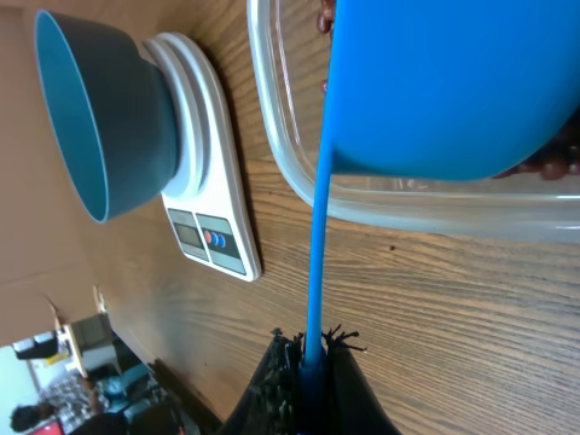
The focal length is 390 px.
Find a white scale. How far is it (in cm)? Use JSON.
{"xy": [204, 201], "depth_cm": 35.6}
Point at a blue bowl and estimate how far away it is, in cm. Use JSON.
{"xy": [104, 90], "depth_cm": 25.9}
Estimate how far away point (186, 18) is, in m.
0.343
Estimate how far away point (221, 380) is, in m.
0.512
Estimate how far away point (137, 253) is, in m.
0.658
